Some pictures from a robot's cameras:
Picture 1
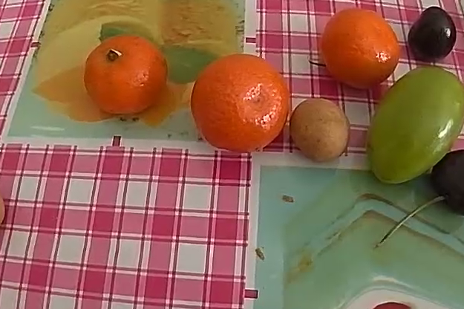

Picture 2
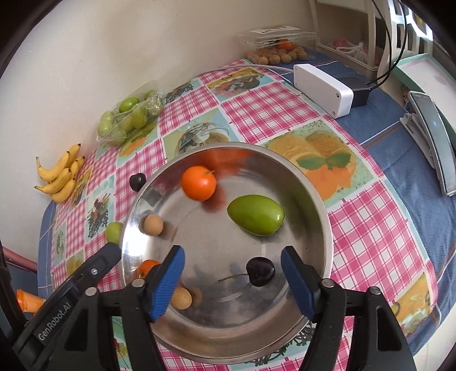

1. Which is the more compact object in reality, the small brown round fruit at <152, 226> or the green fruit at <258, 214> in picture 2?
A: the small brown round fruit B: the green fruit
A: the small brown round fruit
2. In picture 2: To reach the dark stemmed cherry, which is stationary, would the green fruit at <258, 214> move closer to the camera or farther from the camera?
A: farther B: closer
A: farther
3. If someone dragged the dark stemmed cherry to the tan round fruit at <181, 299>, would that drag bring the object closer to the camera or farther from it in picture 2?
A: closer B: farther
A: closer
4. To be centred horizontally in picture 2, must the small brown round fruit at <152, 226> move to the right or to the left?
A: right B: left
A: right
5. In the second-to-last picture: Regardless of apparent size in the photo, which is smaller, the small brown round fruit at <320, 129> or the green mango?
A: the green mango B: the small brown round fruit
B: the small brown round fruit
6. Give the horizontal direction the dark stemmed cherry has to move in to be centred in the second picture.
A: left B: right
B: right
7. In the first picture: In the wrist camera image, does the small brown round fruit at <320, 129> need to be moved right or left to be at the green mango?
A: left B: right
B: right
